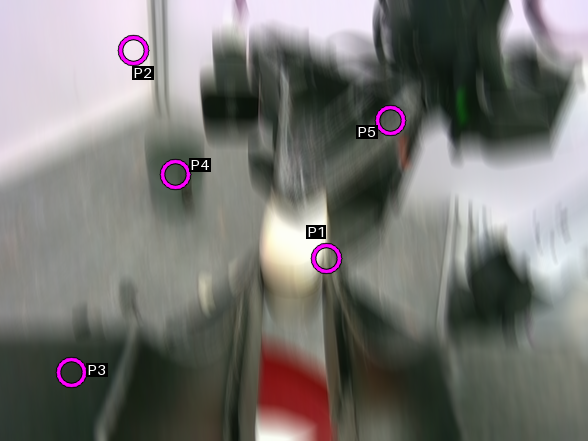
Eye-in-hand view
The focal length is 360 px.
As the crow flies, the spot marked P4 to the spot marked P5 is 17 inches.
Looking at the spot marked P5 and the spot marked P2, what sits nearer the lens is the spot marked P5.
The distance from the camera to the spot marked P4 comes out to 21 inches.
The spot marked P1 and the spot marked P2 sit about 31 inches from each other.
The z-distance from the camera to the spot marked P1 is 6 inches.
